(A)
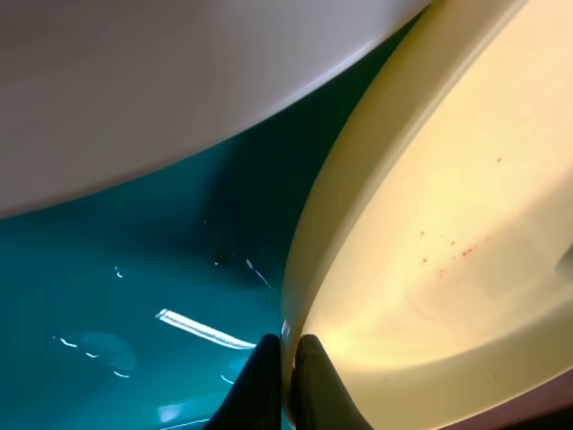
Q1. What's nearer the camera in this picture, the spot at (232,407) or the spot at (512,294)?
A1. the spot at (232,407)

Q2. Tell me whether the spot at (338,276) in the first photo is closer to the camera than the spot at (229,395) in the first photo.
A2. no

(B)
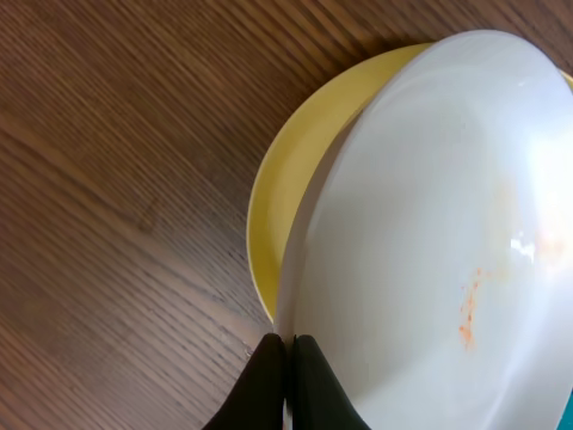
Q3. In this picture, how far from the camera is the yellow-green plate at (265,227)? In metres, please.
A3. 0.196 m

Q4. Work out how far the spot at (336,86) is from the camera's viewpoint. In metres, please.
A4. 0.174 m

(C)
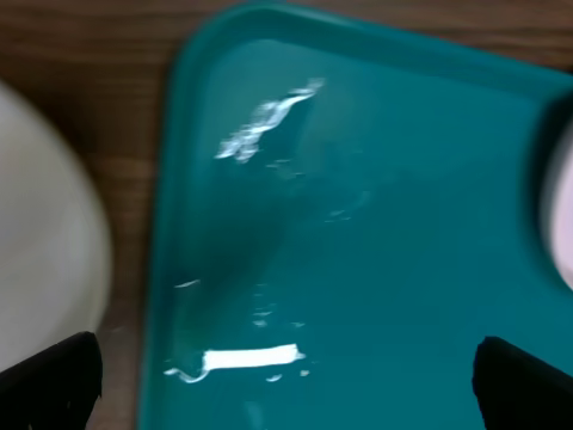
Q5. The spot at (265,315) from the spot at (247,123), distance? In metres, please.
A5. 0.113 m

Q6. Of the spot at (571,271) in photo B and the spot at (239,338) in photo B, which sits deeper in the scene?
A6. the spot at (239,338) in photo B

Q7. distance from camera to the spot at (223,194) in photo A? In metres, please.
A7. 0.083 m

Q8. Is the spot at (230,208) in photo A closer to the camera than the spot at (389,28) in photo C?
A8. yes

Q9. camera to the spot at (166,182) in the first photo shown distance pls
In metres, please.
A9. 0.076 m

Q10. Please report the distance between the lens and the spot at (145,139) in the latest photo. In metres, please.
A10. 0.197 m

